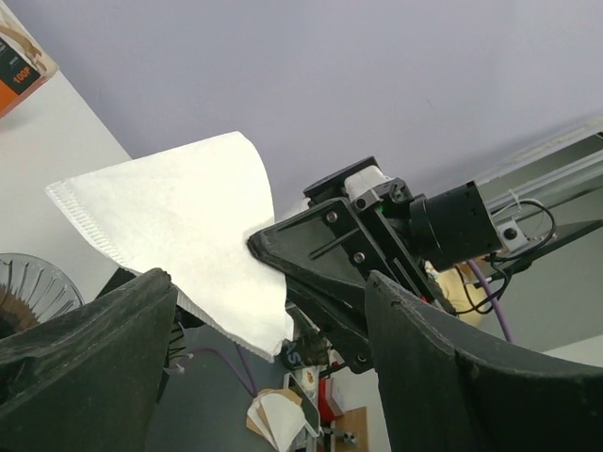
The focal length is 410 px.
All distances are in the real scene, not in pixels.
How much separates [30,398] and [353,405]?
300.6cm

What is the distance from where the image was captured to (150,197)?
0.554 feet

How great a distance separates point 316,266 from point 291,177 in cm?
66.1

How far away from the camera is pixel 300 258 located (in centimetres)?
21.2

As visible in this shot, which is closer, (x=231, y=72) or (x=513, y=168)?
(x=231, y=72)

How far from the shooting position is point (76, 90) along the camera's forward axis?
0.763 meters

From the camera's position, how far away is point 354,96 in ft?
2.584

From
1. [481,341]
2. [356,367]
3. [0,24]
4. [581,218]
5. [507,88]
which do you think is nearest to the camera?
[481,341]

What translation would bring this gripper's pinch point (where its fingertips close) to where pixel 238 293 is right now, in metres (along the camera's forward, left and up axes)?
(0.025, 0.015, -0.011)

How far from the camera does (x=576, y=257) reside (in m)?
2.911

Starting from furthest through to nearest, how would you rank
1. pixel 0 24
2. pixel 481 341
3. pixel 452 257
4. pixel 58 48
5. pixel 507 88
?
pixel 507 88, pixel 58 48, pixel 0 24, pixel 452 257, pixel 481 341

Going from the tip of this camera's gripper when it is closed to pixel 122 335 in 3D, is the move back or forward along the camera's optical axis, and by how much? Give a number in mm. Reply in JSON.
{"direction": "back", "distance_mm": 50}

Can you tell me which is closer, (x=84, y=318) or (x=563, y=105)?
(x=84, y=318)

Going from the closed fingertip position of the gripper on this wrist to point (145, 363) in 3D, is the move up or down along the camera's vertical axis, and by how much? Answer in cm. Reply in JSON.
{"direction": "down", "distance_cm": 2.2}

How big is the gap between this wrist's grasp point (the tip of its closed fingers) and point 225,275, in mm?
32

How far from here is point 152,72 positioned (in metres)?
0.750

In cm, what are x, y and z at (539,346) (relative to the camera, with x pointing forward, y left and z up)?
(247.8, -141.1, -71.5)

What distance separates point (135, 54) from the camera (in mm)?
734

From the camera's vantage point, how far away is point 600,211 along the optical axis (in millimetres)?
3145

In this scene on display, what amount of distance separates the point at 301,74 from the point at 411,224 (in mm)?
533

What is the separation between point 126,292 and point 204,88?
72.5cm

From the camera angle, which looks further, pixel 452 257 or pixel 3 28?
pixel 3 28

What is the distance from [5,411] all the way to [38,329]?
32 millimetres

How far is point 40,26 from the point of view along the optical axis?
70.7 cm

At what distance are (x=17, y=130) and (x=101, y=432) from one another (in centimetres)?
63.2

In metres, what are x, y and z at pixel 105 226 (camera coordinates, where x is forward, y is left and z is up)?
(0.147, 0.073, 0.000)

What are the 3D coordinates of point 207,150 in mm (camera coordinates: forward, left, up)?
(215, 50, 40)
